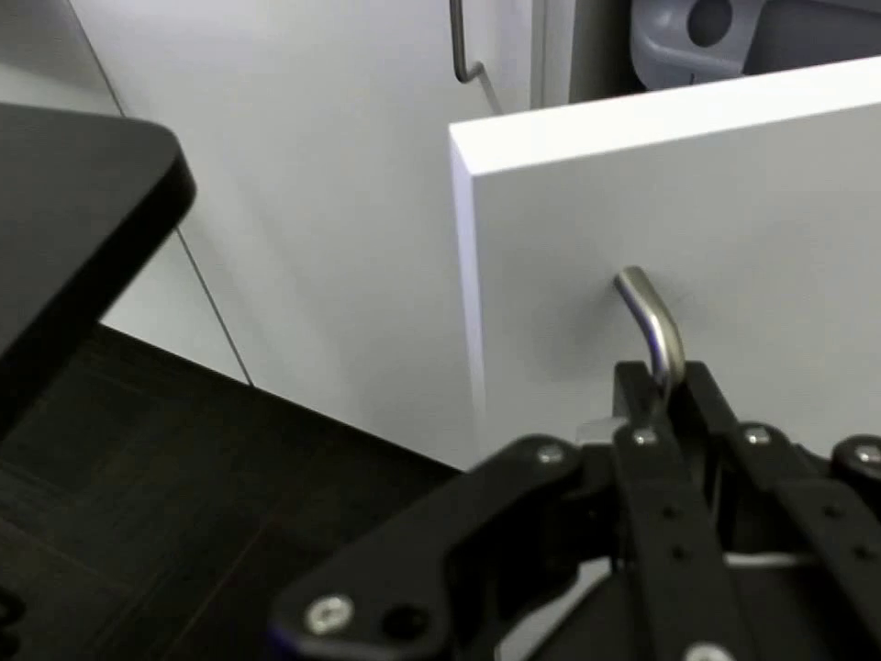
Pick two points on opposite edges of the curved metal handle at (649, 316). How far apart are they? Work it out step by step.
Actual span ~ 2.9 cm
Opposite edges: (628, 266), (678, 385)
Apparent span = sqrt((678 - 628)**2 + (385 - 266)**2) = 129 px
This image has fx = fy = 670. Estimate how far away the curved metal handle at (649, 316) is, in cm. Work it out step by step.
Depth = focal length * actual span / apparent span = 670 * 2.9 / 129 = 15.1 cm
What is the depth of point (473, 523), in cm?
10.0
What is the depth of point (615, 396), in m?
0.16
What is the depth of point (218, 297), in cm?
85.9
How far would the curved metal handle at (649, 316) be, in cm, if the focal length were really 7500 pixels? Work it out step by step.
Depth = focal length * actual span / apparent span = 7500 * 2.9 / 129 = 168.6 cm
